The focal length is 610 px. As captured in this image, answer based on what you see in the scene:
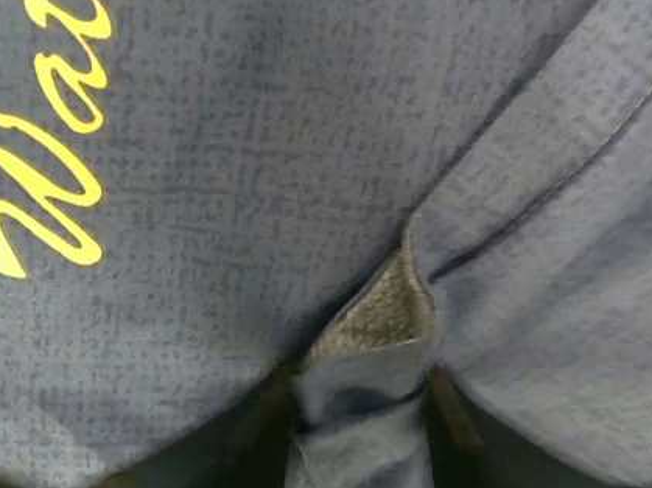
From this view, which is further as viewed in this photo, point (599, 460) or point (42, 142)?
point (599, 460)

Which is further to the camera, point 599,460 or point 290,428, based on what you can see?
point 599,460

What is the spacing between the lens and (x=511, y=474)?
0.076m

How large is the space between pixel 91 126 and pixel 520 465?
10.9cm

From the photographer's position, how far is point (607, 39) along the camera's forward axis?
127mm

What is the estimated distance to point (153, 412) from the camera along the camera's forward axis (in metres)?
0.151

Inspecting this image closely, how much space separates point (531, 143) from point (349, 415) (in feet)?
0.254

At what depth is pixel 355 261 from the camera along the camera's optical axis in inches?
5.67

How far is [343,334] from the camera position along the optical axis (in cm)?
14.2

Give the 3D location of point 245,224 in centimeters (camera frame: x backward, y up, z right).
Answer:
(-14.1, 0.4, -1.9)

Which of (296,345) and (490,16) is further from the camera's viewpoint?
(296,345)

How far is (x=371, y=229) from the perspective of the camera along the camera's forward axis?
142 mm

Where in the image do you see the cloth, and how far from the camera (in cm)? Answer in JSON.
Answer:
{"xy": [173, 75], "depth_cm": 13.2}

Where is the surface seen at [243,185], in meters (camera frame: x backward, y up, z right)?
(-0.138, 0.013, -0.019)

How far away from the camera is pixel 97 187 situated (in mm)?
139

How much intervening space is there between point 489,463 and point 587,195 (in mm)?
75

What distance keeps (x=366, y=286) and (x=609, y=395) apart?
72 mm

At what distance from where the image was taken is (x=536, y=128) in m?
0.132
